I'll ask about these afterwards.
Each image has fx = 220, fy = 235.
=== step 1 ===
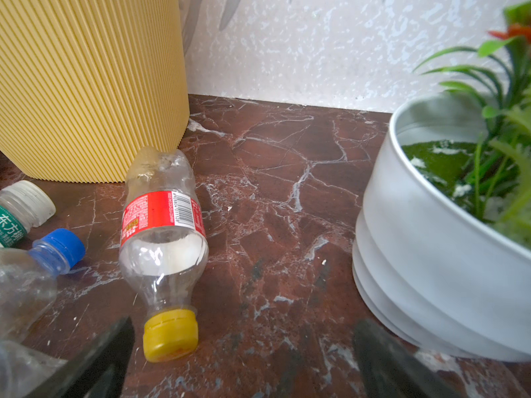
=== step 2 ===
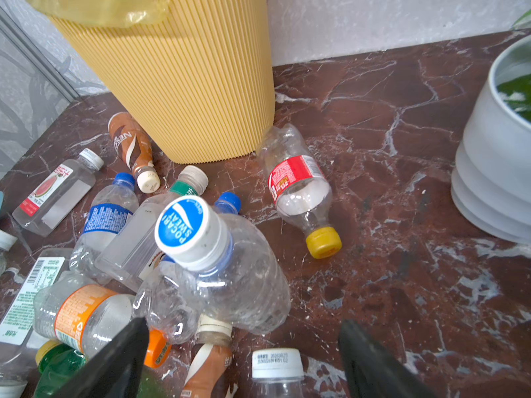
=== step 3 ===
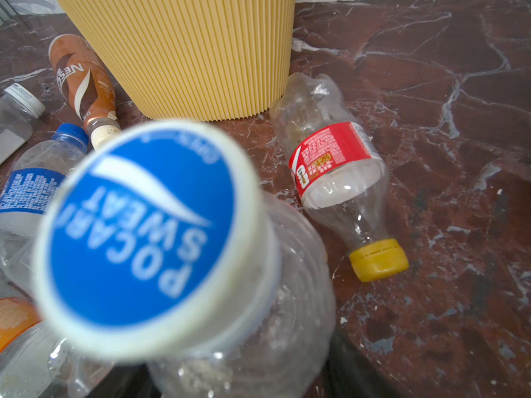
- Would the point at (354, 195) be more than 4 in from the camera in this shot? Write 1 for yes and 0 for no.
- 1
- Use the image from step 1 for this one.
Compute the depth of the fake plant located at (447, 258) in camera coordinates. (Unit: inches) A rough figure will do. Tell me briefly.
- Estimated at 4 in.
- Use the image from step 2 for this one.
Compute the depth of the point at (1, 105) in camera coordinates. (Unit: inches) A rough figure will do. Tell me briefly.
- The depth is 21 in.
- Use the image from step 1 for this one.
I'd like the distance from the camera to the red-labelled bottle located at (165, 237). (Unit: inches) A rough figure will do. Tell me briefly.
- The red-labelled bottle located at (165, 237) sits about 5 in away.
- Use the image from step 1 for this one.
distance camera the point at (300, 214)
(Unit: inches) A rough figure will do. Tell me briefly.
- Looks like 9 in.
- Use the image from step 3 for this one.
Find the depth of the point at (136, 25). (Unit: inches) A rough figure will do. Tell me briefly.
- Approximately 7 in.
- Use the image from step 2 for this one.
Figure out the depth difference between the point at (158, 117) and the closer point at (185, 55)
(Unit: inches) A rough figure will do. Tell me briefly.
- About 3 in further away.
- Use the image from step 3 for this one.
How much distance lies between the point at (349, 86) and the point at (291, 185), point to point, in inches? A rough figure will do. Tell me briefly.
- My estimate is 5 in.
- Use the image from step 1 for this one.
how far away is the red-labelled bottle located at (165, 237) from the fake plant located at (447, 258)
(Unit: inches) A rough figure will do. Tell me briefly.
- Close to 6 in.
